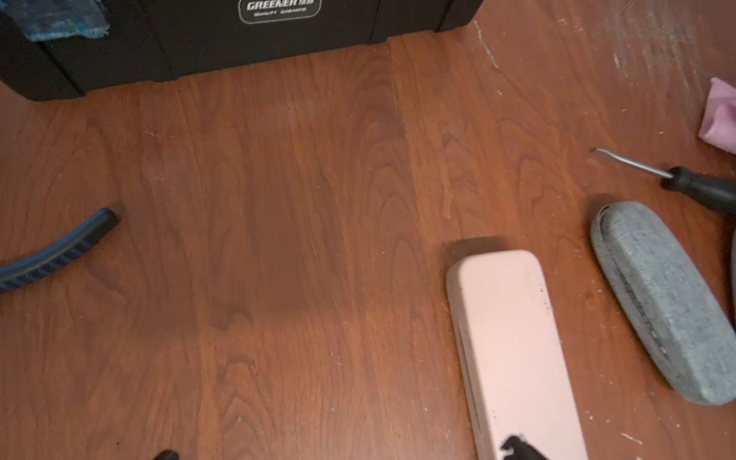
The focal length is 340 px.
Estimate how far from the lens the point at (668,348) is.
Around 0.267 m.
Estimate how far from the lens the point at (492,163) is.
Around 0.316 m.
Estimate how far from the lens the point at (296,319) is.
Around 0.249 m.
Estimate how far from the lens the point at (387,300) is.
Around 0.265 m.
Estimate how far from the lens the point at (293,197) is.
Around 0.274 m.
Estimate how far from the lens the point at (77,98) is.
Around 0.264 m.
